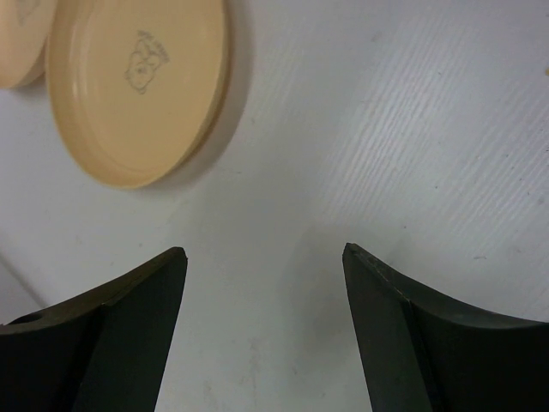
Prompt: Estimate the true distance between point x=450, y=388 and point x=266, y=14. Round it. Reply in plain English.
Response: 23 cm

Prompt: Tell me how far into the scene point x=203, y=333 sits, measured from the camera. Round it. Reply in plain English.
Response: Looks like 27 cm.

Prompt: Is point x=450, y=388 nearer to the point the photo was taken from than point x=266, y=14? (yes/no)
Response: yes

Prompt: Please estimate how far point x=364, y=386 lies from point x=116, y=242. Round it. Reply in plain English.
Response: My estimate is 24 cm.

Prompt: Need the camera-distance difference: point x=173, y=78 minus point x=364, y=386. Round it. Reply in plain English.
Response: Roughly 5 cm farther from the camera.

Prompt: I'm wondering how far point x=258, y=251 is from point x=173, y=78. Round it. Reply in plain English.
Response: Looks like 15 cm.

